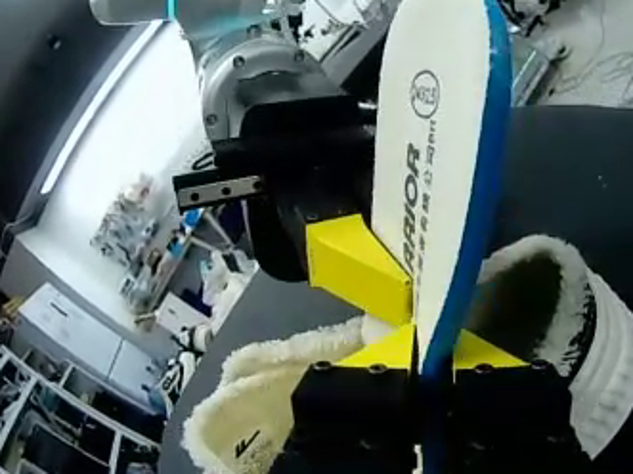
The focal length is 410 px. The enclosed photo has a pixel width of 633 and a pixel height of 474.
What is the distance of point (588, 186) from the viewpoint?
0.169m

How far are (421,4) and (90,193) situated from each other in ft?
17.010

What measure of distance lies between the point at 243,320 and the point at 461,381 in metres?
0.508

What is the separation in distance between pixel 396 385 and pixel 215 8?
29.8 cm

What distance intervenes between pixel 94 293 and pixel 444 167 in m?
5.014

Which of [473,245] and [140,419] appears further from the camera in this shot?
[140,419]

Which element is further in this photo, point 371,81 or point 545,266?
point 371,81

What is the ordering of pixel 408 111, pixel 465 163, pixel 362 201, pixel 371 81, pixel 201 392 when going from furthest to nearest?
1. pixel 371 81
2. pixel 201 392
3. pixel 362 201
4. pixel 408 111
5. pixel 465 163

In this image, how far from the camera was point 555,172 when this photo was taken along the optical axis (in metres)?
0.196

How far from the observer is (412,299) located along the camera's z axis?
0.113m

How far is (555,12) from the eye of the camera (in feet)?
6.077

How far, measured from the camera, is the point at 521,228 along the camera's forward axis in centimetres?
20.0

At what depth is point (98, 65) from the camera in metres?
3.870

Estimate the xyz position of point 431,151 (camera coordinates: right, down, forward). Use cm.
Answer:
(2.7, -2.0, 9.2)

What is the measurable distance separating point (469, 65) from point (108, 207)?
515.3 cm

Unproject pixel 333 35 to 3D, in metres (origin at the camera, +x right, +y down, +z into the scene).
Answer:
(0.092, -2.077, 3.856)

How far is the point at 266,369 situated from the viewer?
136 millimetres

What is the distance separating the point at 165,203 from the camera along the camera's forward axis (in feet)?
15.204

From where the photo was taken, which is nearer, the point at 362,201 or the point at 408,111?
the point at 408,111

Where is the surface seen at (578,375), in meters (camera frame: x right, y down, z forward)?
(0.068, 0.041, 0.090)

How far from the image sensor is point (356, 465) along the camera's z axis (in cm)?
7.2

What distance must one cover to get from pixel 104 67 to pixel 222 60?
469.2 centimetres

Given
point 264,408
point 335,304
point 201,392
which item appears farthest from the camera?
point 201,392
